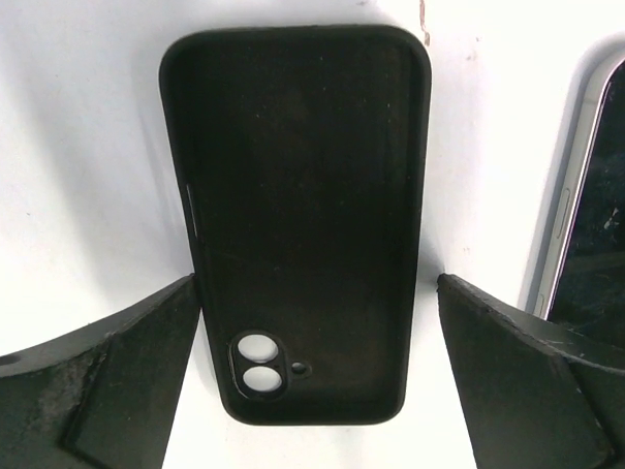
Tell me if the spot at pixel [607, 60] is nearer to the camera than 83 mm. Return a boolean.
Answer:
False
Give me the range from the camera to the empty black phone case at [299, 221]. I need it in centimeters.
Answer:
12.7 cm
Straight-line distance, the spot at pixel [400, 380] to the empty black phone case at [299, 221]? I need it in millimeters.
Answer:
77 mm
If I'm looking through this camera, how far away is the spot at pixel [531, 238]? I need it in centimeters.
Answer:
13.3 cm
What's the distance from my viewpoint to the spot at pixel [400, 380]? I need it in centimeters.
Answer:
15.5 cm
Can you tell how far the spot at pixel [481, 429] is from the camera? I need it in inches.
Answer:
4.2 in
